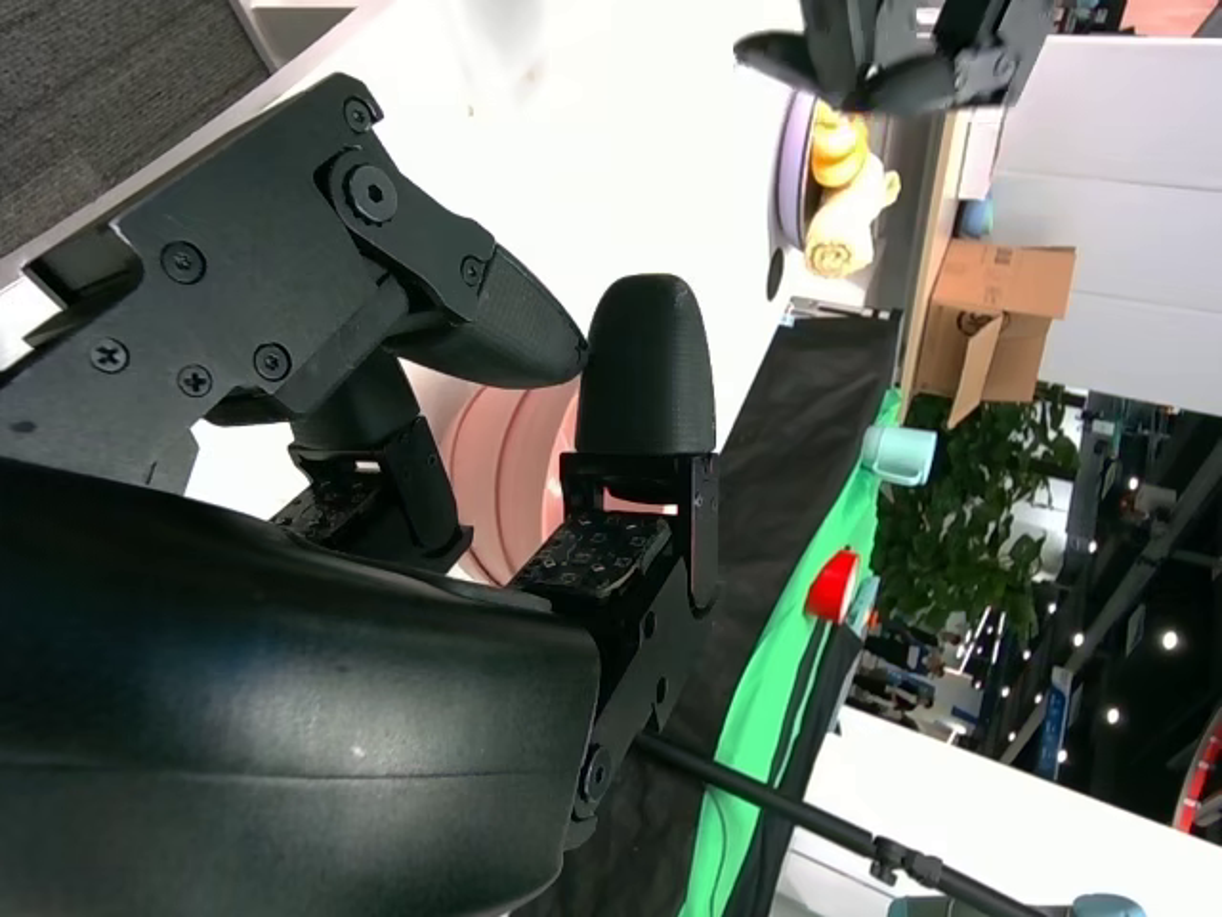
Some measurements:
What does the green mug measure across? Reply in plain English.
Around 0.10 m, I'd say.
